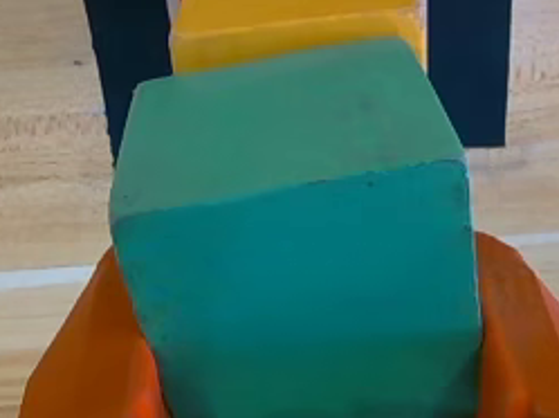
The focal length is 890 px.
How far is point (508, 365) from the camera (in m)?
0.11
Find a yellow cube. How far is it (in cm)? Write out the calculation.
Position in the image: (266, 5)
Endpoints: (181, 10), (417, 3)
Apparent size = sqrt((417 - 181)^2 + (10 - 3)^2) = 236 px
Actual size ≈ 3.8 cm
Depth = focal length * actual size / apparent size = 890 * 3.8 / 236 = 14.3 cm
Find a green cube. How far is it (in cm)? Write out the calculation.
Position in the image: (290, 223)
Endpoints: (127, 280), (470, 223)
Apparent size = sqrt((470 - 127)^2 + (280 - 223)^2) = 348 px
Actual size ≈ 4.2 cm
Depth = focal length * actual size / apparent size = 890 * 4.2 / 348 = 10.7 cm
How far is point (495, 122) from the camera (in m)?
0.22
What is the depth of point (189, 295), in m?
0.11
